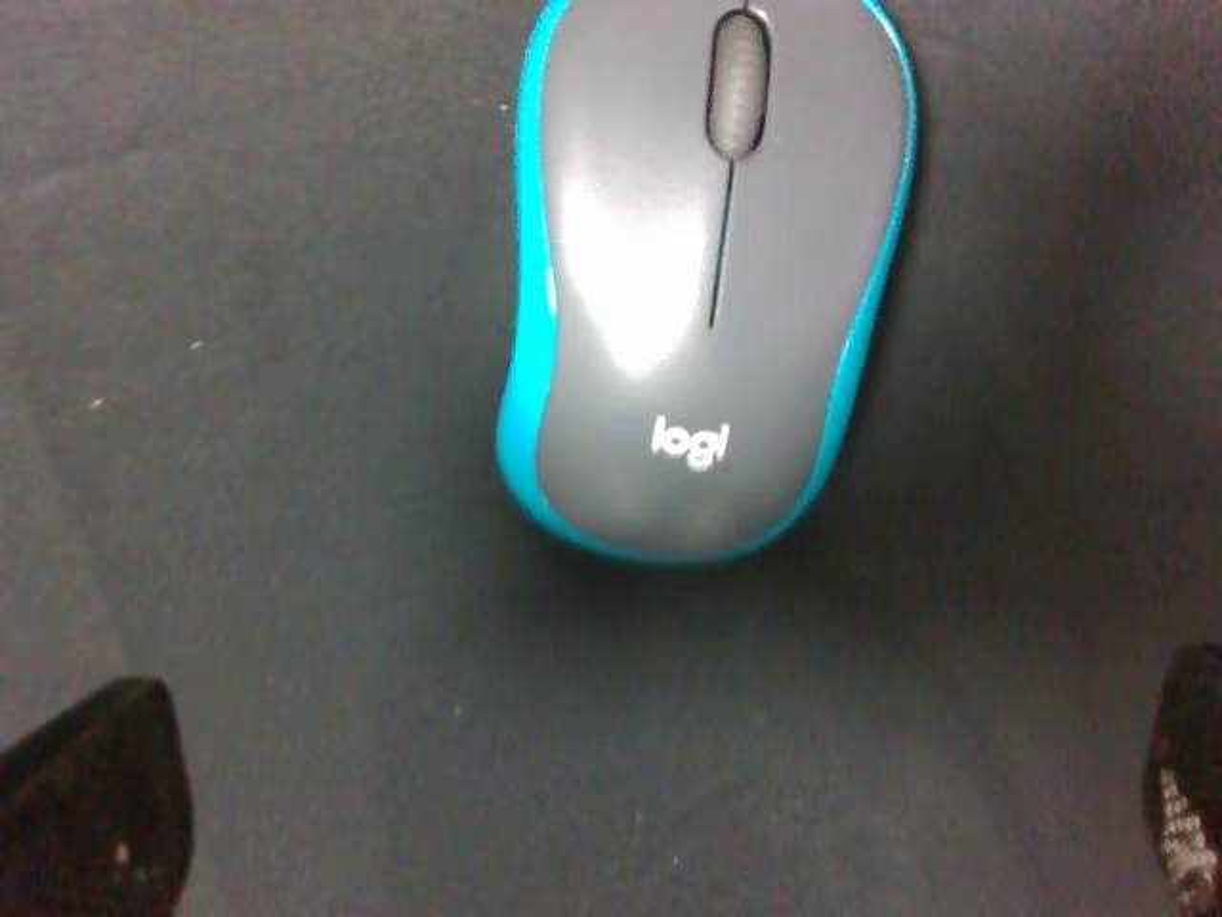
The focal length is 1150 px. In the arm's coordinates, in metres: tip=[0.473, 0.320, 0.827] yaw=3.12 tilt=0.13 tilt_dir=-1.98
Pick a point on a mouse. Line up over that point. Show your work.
Mouse: pixel (715, 151)
Spot straight below the gripper: (609, 474)
Error right in the image ≈ 0.014 m
Error up in the image ≈ 0.060 m
Image right, in the arm's axes = (cos(yaw), sin(yaw)) = (cos(3.12), sin(3.12)) = (-1.000, 0.022)
Image up, in the arm's axes = (-sin(yaw), cos(yaw)) = (-0.022, -1.000)
Move = error right · image right + error up · image up = 0.014 · (-1.000, 0.022) + 0.060 · (-0.022, -1.000) = (-0.015, -0.060) m
Target = tip + move = (0.473, 0.320) + (-0.015, -0.060) = (0.458, 0.260) m
Distance to move = √((-0.015)² + (-0.060)²) = 0.062 m
Lined up before moving (within 0.02 m)? 0.062 ≥ 0.02, so no
